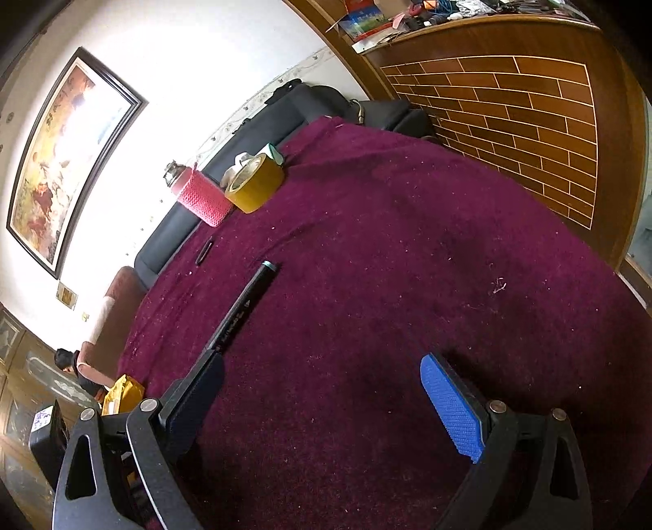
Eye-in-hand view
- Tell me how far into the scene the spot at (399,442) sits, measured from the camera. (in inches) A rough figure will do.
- 4 in.
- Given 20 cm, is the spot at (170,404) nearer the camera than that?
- Yes.
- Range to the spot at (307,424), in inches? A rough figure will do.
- 5 in.
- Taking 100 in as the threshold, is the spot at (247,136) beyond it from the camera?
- No.
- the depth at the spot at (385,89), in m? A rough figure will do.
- 1.02 m.
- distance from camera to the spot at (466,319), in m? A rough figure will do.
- 0.11 m.
